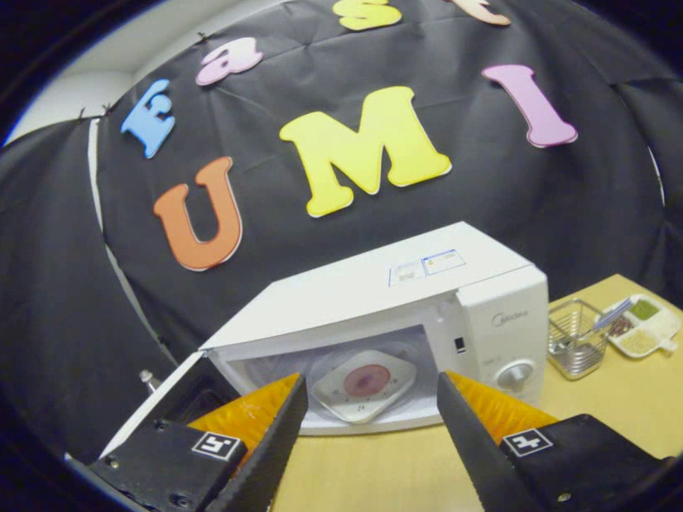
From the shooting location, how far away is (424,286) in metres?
0.26

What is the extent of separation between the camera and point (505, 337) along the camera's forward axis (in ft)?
0.64

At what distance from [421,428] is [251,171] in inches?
28.83

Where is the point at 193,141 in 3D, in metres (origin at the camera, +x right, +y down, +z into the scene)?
(-0.438, -0.387, 0.625)

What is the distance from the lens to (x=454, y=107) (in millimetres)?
512

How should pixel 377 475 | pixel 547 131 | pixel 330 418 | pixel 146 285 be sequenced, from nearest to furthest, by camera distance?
pixel 377 475 → pixel 330 418 → pixel 547 131 → pixel 146 285

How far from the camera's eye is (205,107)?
0.61m

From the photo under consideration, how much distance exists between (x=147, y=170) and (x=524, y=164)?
1.03m

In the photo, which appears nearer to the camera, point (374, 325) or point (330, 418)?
point (374, 325)

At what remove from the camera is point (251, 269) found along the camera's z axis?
671mm

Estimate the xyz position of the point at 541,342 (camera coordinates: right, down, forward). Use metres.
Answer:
(0.191, 0.091, 0.189)

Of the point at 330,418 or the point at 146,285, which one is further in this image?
the point at 146,285

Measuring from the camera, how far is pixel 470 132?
51.6cm

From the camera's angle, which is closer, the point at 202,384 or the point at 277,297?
the point at 202,384

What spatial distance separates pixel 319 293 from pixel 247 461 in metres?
0.31

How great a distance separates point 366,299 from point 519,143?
0.58 meters

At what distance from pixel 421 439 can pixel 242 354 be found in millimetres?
285

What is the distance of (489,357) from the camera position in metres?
0.20

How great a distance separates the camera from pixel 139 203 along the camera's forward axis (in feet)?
2.09

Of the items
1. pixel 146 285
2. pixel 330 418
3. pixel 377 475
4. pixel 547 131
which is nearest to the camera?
pixel 377 475

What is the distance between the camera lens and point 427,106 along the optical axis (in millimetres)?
530

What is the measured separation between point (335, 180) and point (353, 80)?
325mm

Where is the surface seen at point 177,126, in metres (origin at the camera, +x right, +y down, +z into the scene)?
(-0.514, -0.468, 0.615)
